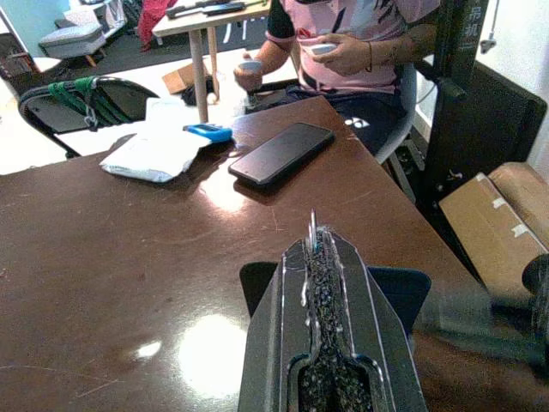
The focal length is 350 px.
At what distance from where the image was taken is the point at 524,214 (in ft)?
2.628

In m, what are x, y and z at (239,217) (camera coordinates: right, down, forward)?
(-0.042, 0.015, 0.394)

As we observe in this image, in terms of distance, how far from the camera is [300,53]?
94.4cm

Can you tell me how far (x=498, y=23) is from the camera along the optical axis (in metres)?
0.975

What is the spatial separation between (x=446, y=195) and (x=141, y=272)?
0.850 meters

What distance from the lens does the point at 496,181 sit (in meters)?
0.874

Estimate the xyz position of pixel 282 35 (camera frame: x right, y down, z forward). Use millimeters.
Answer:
(17, -484, 978)

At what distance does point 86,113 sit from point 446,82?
34.60 inches

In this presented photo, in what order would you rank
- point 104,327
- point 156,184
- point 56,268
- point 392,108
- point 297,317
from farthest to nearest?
point 392,108
point 156,184
point 56,268
point 104,327
point 297,317

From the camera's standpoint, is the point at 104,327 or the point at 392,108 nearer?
the point at 104,327

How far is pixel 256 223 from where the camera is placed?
38.2 cm

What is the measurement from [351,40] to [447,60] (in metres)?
0.230

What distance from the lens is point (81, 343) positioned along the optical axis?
11.70 inches

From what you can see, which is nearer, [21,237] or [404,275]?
[404,275]

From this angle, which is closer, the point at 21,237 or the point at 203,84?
the point at 21,237

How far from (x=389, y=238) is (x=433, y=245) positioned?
1.62 inches

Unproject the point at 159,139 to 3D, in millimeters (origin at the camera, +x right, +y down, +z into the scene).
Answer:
(-169, -95, 496)

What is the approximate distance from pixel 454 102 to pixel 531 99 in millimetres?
264

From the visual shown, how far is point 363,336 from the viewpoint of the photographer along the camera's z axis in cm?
6.3

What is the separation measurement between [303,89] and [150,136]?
53.6 cm

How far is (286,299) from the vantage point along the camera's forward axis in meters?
0.076

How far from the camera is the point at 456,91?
2.468ft

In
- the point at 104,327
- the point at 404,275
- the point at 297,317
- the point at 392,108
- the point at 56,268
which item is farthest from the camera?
the point at 392,108
